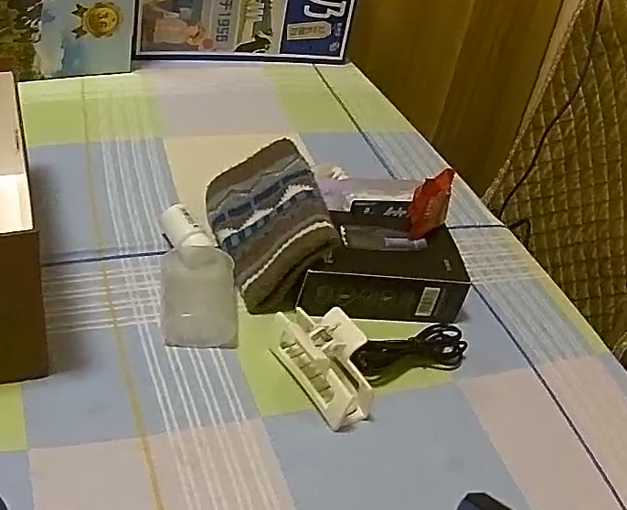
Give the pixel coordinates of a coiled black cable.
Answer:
(419, 347)

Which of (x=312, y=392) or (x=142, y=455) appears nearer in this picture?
(x=142, y=455)

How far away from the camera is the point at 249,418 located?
0.416 meters

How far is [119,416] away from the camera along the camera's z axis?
0.395 m

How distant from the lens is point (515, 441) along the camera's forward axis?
1.450 ft

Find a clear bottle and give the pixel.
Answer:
[197,292]

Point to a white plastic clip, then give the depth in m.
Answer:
[324, 361], 0.414 m

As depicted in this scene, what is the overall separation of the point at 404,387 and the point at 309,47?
1.796 ft

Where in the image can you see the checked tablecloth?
(159, 466)

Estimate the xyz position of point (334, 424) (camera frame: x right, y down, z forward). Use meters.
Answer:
(0.014, 0.106, 0.420)

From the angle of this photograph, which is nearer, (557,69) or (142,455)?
(142,455)

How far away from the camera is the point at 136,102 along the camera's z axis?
2.348ft

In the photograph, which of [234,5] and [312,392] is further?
[234,5]

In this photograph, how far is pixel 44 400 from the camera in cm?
39.1

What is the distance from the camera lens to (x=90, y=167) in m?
0.601

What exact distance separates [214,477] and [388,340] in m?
0.181

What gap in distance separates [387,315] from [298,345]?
0.094 m

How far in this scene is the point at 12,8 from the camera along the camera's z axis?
65.4cm

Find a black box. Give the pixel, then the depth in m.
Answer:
[387, 283], 0.494 m

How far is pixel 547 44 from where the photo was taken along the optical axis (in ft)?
3.835

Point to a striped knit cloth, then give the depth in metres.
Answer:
(270, 224), 0.509 metres

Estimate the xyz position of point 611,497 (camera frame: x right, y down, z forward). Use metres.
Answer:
(0.210, 0.160, 0.416)

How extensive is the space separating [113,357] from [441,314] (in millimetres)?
249
